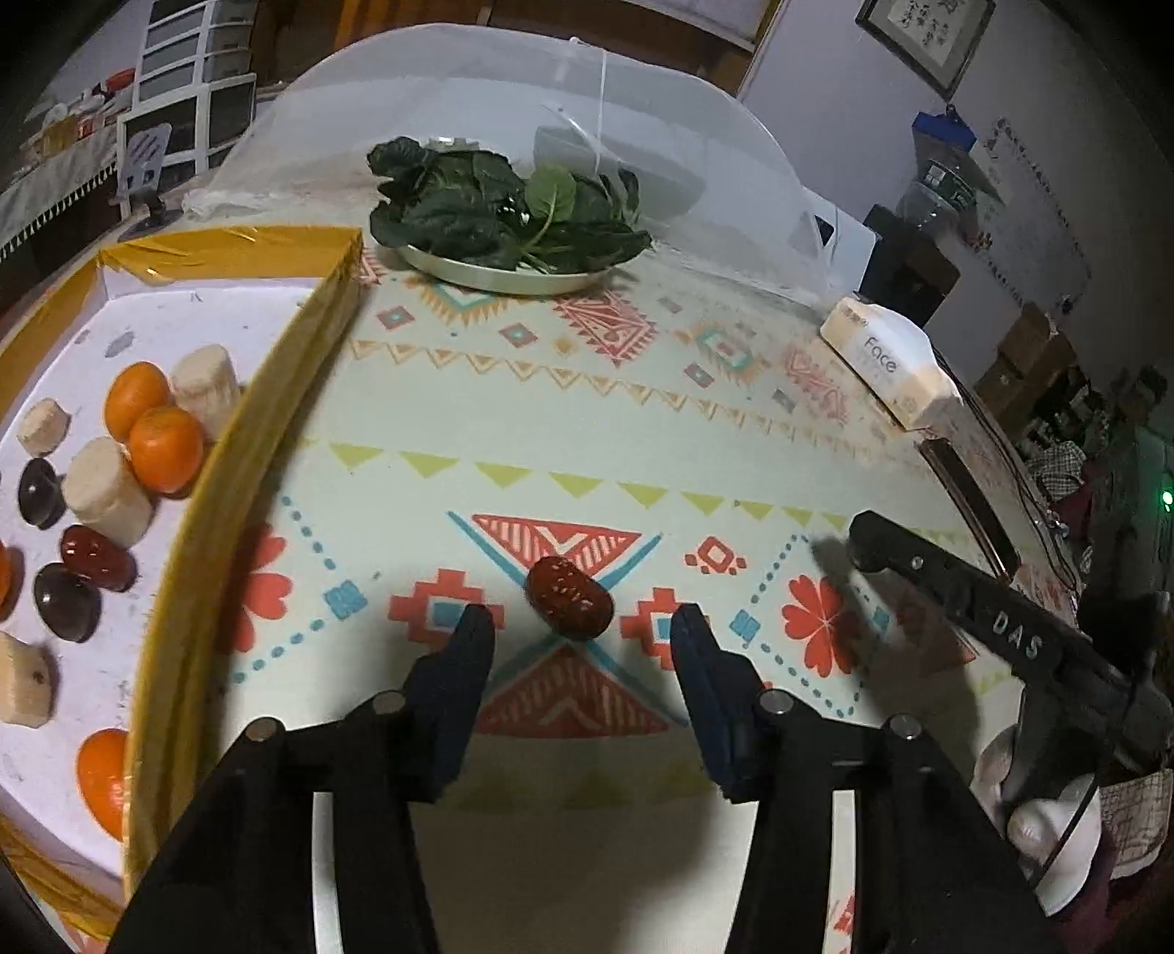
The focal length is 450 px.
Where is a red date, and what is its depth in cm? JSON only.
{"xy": [577, 607], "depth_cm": 14.1}
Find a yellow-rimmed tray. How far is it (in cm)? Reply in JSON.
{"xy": [312, 263], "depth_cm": 20.2}
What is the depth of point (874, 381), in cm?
35.7
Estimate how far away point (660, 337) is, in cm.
28.8
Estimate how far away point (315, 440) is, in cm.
16.3
